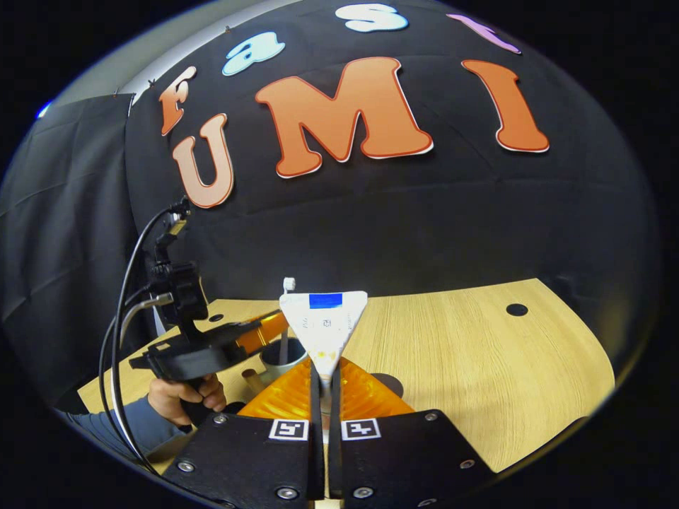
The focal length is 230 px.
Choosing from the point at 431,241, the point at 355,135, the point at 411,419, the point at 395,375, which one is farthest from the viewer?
the point at 431,241

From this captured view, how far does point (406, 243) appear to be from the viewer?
488mm

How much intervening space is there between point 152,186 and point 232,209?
433 mm

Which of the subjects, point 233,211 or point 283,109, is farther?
point 233,211

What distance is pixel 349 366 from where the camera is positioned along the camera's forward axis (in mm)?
120

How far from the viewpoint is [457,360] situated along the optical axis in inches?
11.64

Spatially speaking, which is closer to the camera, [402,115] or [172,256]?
[402,115]

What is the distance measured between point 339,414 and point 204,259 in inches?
30.07

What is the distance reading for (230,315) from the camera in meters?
0.599

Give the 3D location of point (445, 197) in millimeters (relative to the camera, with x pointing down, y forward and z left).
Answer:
(-134, 416, -222)

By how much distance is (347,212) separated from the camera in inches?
19.44

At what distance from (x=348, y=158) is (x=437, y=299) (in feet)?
1.356

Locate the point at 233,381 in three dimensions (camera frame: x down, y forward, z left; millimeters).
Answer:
(274, 326, 197)

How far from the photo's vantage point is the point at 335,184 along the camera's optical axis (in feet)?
1.546

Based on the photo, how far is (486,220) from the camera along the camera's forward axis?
0.406m

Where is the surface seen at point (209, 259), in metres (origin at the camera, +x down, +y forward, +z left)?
(0.015, 0.670, 0.441)

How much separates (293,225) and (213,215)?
10.88 inches

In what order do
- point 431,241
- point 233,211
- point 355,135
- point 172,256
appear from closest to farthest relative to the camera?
point 355,135
point 431,241
point 233,211
point 172,256

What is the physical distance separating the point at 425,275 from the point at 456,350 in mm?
232

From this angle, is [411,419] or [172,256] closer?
[411,419]

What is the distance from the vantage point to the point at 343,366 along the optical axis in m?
0.119

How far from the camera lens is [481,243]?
0.434 m

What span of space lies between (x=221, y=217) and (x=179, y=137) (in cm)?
38.9
